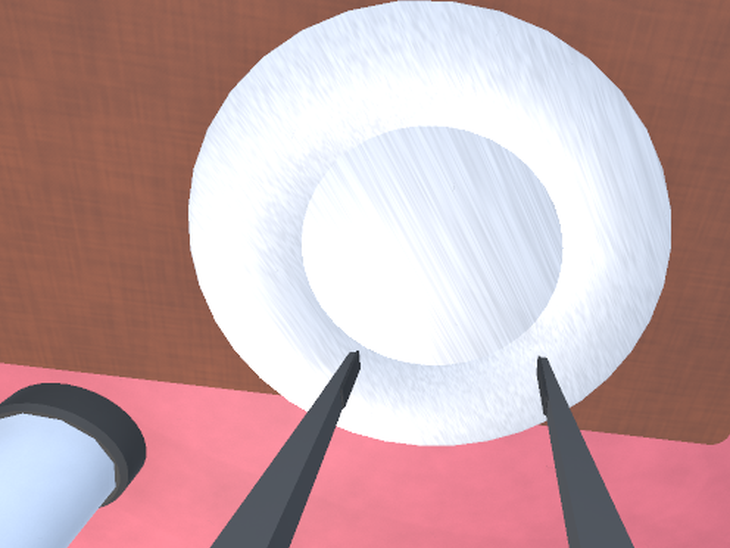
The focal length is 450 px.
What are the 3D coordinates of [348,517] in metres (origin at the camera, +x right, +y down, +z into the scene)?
(-0.006, 0.173, 0.345)

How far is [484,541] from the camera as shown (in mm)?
334

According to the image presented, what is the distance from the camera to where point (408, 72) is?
0.19m

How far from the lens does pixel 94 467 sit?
1.022ft

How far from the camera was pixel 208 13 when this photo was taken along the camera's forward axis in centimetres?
21.0

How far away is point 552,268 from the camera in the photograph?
22.4 centimetres

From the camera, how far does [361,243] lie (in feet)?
0.79

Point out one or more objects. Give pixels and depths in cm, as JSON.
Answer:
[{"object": "plate", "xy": [430, 220], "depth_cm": 22.6}]

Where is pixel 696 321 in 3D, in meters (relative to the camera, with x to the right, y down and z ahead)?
(0.190, 0.028, 0.224)

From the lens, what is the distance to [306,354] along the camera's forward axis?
0.888 feet

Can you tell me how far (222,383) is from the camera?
30.6 centimetres

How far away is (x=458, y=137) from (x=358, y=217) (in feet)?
0.21
